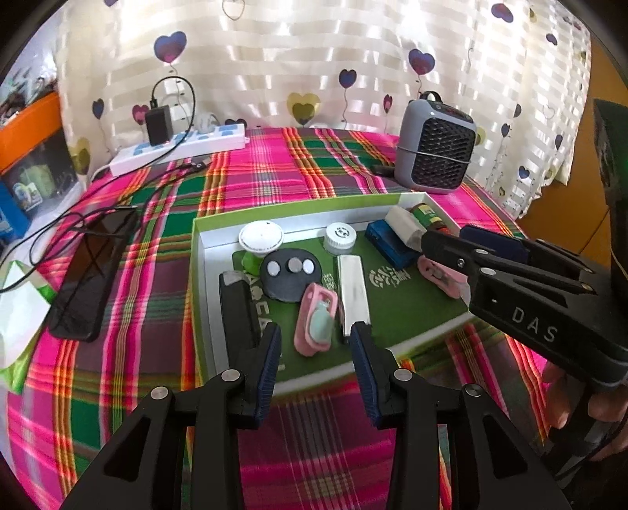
- the surface at (105, 256) distance to camera: 17.5 cm
- lens-to-surface at (414, 450) distance: 4.4 cm
- camera depth of the surface at (132, 328): 14.6 cm
